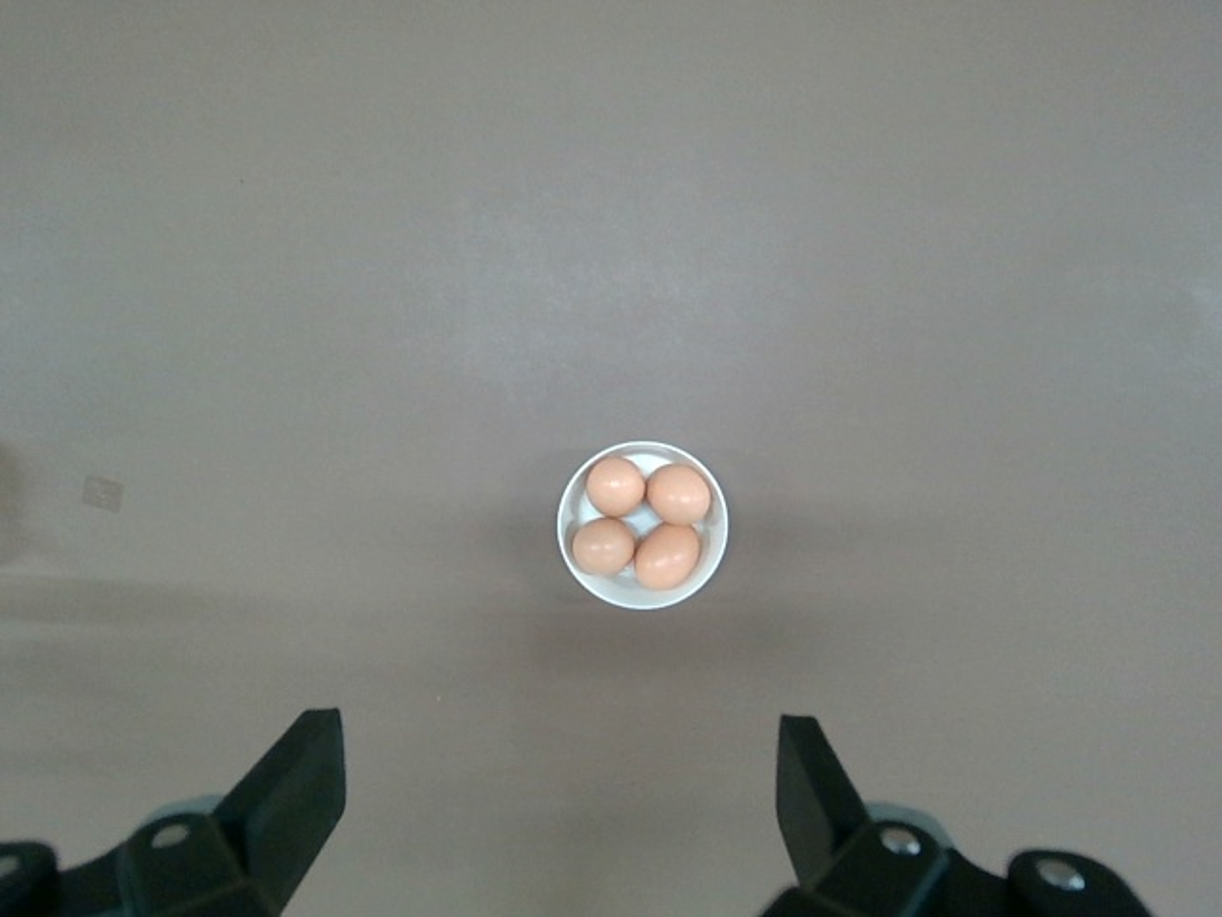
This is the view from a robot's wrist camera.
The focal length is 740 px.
**Question:** Would you advise leaving a bigger empty area for the light-brown egg at (604, 543) than for the white bowl at (621, 591) on a desk?
**Answer:** No.

**Question:** If the light-brown egg at (604, 543) were laid flat and centered on top of the white bowl at (621, 591), would it overhang the edges?
**Answer:** No.

